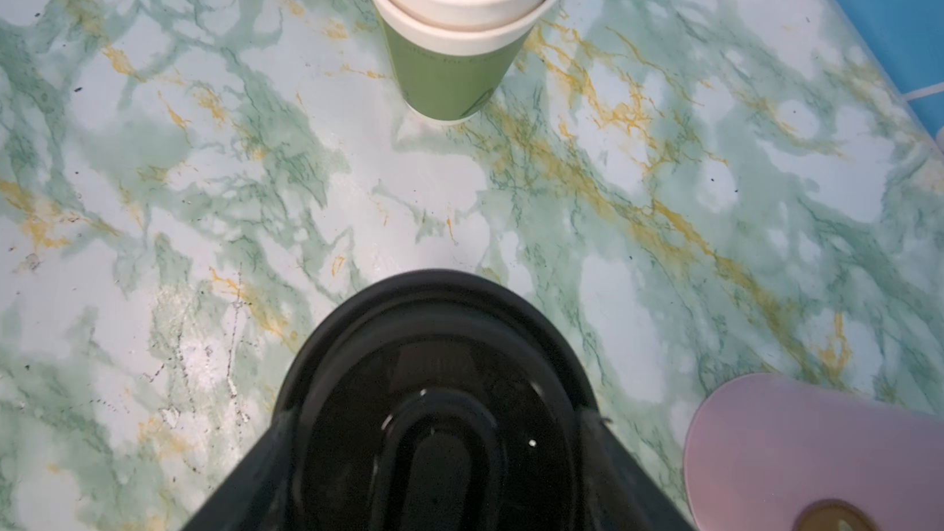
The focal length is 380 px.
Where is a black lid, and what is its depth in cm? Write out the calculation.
Pixel: (435, 382)
Endpoints: (298, 418), (576, 418)
Size in pixels = 576 - 298 = 278 px
True size ≈ 6.4 cm
Depth = focal length · true size / size in pixels = 380 · 6.4 / 278 = 8.7 cm
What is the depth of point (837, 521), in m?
0.144
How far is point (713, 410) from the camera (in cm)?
21.7
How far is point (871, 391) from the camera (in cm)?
23.2
